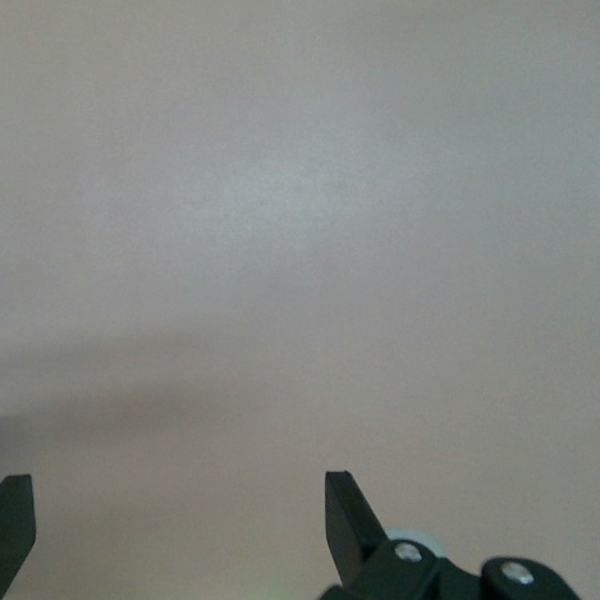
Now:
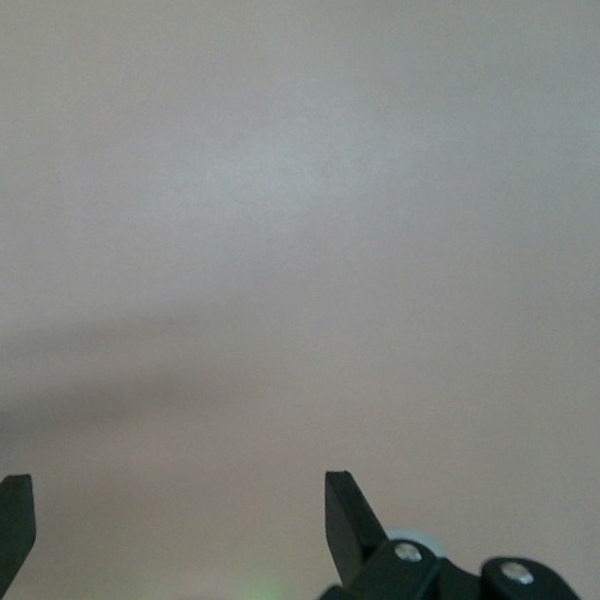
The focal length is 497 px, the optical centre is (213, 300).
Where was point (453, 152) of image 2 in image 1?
[463, 176]
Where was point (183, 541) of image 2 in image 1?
[189, 553]
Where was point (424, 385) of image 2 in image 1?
[431, 403]
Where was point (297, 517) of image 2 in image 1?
[303, 532]
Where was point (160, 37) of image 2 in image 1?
[183, 59]
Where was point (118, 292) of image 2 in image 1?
[133, 302]
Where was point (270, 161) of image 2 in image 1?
[286, 180]
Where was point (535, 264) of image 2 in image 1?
[542, 287]
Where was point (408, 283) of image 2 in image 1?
[418, 302]
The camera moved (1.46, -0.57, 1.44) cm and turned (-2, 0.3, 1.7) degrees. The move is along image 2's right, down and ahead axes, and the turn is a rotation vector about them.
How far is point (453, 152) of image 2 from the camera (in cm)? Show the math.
Match in image 1: (463, 176)
Lens distortion: small
Without the rotation = (463, 176) rotated by (2, -0.3, -1.7) degrees = (458, 150)
Parallax in x = 458 − 453 = 5 px, too small to triangulate
Depth by eye ≈ 64.3 cm
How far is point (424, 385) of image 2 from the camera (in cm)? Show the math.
Match in image 1: (431, 403)
Lens distortion: small
Without the rotation = (431, 403) rotated by (2, -0.3, -1.7) degrees = (429, 378)
Parallax in y = 378 − 385 = -7 px, too small to triangulate
Depth by eye ≈ 68.5 cm
